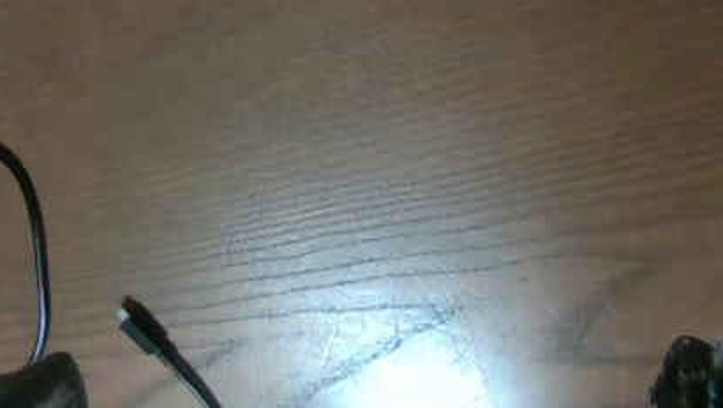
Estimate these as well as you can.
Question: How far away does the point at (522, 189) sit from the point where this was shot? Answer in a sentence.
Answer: It's roughly 9.9 inches from the lens.

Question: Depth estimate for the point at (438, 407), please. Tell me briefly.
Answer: Close to 11.0 inches.

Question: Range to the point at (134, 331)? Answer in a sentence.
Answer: The depth is 11.0 inches.

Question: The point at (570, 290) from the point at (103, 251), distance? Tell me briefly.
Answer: Straight line: 8.6 inches.

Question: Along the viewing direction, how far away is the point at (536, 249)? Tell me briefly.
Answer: 10.1 inches from the camera.

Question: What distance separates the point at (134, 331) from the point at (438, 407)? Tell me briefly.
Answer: ~6.0 inches

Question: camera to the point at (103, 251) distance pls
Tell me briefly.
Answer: Roughly 10.7 inches from the viewpoint.

